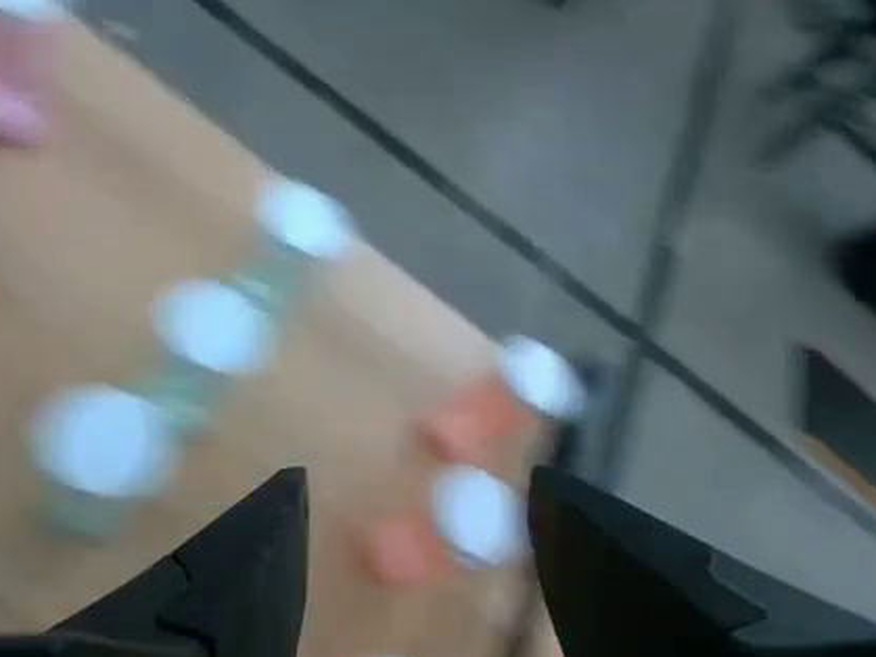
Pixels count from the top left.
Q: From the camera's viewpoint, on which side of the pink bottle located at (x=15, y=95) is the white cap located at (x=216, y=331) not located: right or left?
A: left
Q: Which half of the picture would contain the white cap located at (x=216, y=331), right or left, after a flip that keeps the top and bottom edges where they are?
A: right
